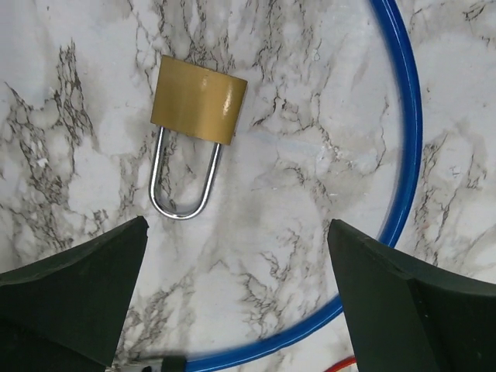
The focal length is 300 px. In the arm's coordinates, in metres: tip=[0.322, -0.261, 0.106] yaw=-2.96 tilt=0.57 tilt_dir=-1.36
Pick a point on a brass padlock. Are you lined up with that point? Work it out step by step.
Brass padlock: pixel (198, 100)
Spot straight below the gripper: (244, 179)
Offset right in the image ≈ -0.028 m
Offset up in the image ≈ 0.059 m
Image right, in the arm's axes = (cos(yaw), sin(yaw)) = (cos(-2.96), sin(-2.96)) = (-0.984, -0.181)
Image up, in the arm's axes = (-sin(yaw), cos(yaw)) = (0.181, -0.984)
Move = offset right × image right + offset up × image up = -0.028 × (-0.984, -0.181) + 0.059 × (0.181, -0.984) = (0.038, -0.053) m
Goal = tip + move = (0.322, -0.261) + (0.038, -0.053) = (0.360, -0.314) m
Length of the move = √(0.038² + (-0.053)²) = 0.065 m
Lined up (within 0.02 m)? 0.065 ≥ 0.02, so no
